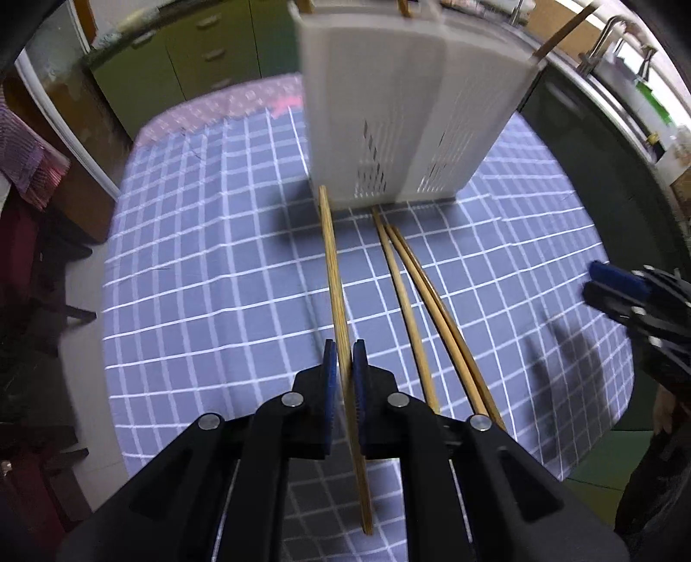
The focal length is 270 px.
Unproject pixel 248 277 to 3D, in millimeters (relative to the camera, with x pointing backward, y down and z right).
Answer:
(-192, -4, -71)

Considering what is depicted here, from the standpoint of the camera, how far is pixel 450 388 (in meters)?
0.170

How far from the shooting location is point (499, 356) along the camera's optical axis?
0.589 ft

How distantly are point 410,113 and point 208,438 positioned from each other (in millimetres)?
170

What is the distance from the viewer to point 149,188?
8.65 inches

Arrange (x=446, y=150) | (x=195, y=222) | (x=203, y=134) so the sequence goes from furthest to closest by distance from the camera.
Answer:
1. (x=203, y=134)
2. (x=195, y=222)
3. (x=446, y=150)

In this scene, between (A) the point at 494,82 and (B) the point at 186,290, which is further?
(B) the point at 186,290

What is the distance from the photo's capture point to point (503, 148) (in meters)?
0.260

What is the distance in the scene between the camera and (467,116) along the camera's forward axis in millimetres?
126

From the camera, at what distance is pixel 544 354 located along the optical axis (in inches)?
7.10

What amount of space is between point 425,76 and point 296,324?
172mm

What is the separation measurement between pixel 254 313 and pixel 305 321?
0.123 ft

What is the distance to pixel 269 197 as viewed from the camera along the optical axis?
0.708ft

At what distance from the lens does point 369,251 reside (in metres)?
0.204

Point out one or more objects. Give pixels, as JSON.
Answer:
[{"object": "chopstick", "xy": [334, 268]}]

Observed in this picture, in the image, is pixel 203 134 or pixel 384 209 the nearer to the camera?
pixel 384 209

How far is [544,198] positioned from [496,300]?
167mm

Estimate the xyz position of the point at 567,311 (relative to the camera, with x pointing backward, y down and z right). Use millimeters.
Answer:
(-194, 28, 224)
